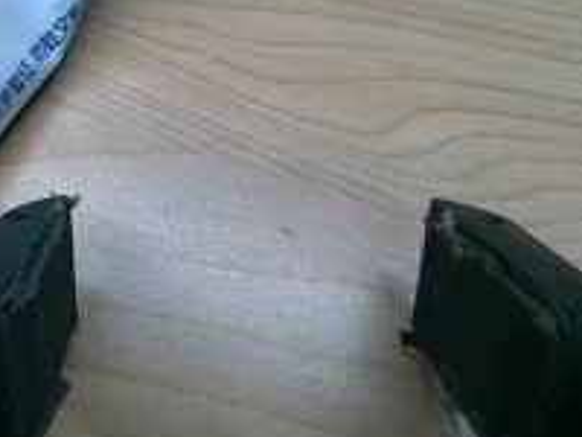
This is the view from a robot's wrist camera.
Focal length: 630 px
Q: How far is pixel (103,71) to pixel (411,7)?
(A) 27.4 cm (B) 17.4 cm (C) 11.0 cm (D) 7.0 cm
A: (D) 7.0 cm
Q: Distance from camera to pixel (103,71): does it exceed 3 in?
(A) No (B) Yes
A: (B) Yes
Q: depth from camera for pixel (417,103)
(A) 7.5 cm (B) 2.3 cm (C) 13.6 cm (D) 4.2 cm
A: (C) 13.6 cm
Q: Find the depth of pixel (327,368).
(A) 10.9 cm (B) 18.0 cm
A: (A) 10.9 cm
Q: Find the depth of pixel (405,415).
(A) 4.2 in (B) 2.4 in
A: (A) 4.2 in
